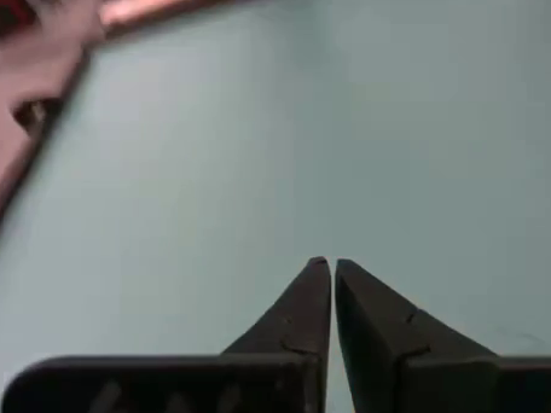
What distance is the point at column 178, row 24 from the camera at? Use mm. 686 millimeters.
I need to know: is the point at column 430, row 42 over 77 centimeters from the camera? no
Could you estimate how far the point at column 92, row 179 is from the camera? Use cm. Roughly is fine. About 50 centimeters from the camera.
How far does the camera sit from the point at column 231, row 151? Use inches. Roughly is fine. The depth is 17 inches.
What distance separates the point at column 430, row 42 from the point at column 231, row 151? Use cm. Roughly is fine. Somewhere around 26 centimeters.
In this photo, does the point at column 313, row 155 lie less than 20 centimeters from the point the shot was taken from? no
